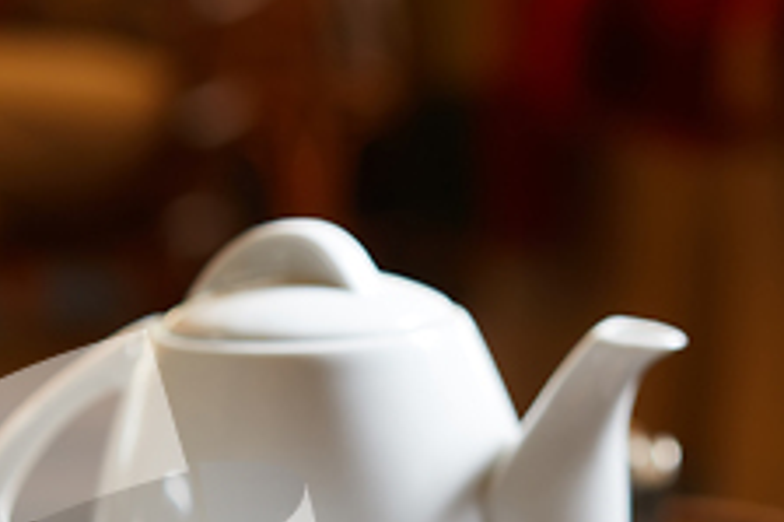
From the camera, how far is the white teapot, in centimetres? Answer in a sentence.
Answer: In this image, the depth of the white teapot is roughly 66.8 centimeters.
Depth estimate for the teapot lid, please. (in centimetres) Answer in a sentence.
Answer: The teapot lid lies at roughly 69.2 centimeters from the camera.
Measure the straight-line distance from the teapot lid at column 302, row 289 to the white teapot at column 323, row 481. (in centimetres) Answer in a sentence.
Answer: A string stretched from the teapot lid at column 302, row 289 to the white teapot at column 323, row 481 would measure 5.7 centimeters.
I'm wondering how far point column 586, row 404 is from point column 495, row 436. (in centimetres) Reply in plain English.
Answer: Straight-line distance, point column 495, row 436 to point column 586, row 404: 2.9 centimeters.
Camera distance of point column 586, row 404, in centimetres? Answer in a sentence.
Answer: Relative to the camera, point column 586, row 404 sits at a depth of 67.2 centimeters.
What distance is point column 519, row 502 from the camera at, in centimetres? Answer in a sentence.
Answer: The image puts point column 519, row 502 at a depth of 67.8 centimeters.
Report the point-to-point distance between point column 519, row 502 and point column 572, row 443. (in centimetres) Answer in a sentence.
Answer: Going straight from point column 519, row 502 to point column 572, row 443 covers 2.0 centimeters.
